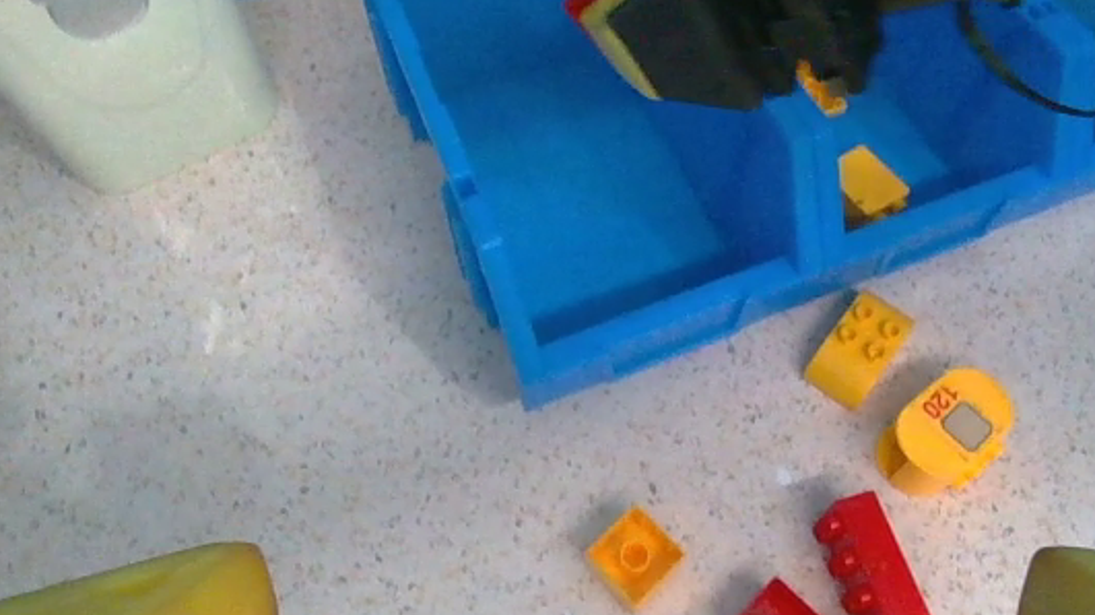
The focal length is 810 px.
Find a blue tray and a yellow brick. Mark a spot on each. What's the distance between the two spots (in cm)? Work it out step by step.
Blue tray: pixel (627, 228), depth ≈ 45.3 cm
Yellow brick: pixel (634, 554), depth ≈ 34.9 cm
Offset in the image plane ≈ 15.0 cm
Depth offset = 45.3 - 34.9 = 10.4 cm
Straight-line distance = sqrt(offset in the image plane^2 + depth offset^2) = sqrt(15.0^2 + 10.4^2) = 18.3 cm
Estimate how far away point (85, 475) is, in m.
0.370
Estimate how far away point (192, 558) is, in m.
0.084
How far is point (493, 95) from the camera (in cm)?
49.9
